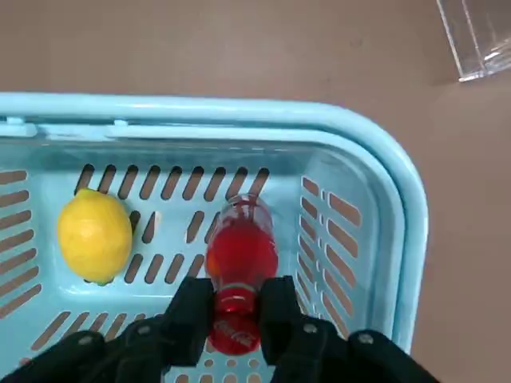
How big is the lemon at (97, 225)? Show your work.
Physical size ≈ 7.6 cm
Opposite edges: (81, 277), (107, 195)
Size in pixels = √((107 − 81)² + (277 − 195)²) = 86 px
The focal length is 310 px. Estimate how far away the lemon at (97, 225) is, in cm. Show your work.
Depth = focal length × physical size ÷ size in pixels = 310 × 7.6 ÷ 86 = 27.4 cm
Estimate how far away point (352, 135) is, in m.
0.133
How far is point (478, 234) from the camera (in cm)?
33.3
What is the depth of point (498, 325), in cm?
35.7
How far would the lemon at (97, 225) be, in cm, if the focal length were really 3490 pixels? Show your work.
Depth = focal length × physical size ÷ size in pixels = 3490 × 7.6 ÷ 86 = 308.4 cm
